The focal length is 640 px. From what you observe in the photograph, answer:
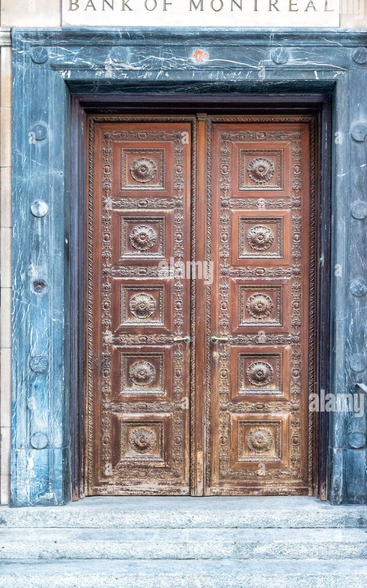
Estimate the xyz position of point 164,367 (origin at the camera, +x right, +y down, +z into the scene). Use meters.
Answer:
(-0.17, 0.63, 5.42)

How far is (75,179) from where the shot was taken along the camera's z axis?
17.2ft

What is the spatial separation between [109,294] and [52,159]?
1.20 metres

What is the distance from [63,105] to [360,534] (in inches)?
159

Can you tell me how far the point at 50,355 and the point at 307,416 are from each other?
220 cm

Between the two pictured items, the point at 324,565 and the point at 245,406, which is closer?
the point at 324,565

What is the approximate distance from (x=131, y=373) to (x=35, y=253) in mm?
1286

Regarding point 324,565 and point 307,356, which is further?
point 307,356

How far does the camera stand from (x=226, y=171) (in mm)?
5410

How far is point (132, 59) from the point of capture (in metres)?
5.07

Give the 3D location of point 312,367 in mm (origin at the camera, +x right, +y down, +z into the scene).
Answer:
(1092, 626, 5386)

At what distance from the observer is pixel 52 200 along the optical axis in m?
5.09

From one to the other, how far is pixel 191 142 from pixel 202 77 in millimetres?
556

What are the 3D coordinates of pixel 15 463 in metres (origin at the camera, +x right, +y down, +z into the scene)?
(-1.33, 1.34, 5.05)

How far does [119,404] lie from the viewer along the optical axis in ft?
17.8

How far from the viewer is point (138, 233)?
17.7 ft

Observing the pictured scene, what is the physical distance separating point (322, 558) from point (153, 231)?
2.89m

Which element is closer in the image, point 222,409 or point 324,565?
point 324,565

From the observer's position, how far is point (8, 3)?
510 centimetres

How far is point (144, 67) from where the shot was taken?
5054 millimetres

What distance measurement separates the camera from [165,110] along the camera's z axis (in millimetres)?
5358
